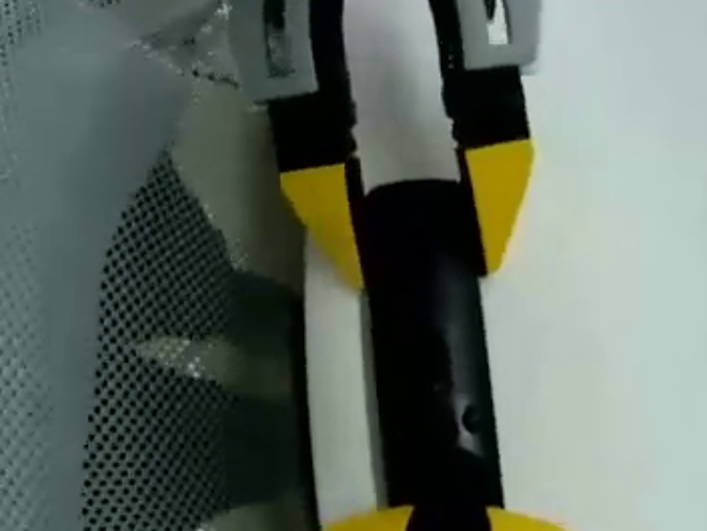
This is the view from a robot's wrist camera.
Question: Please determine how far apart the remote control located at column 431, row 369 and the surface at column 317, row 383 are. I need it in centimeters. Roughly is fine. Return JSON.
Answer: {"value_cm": 5}

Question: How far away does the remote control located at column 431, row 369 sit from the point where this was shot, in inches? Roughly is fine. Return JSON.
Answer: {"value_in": 5}

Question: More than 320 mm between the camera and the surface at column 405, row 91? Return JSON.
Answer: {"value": false}

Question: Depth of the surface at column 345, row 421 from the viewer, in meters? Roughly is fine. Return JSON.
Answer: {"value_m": 0.14}

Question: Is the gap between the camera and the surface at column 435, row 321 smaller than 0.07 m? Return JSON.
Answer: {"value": false}

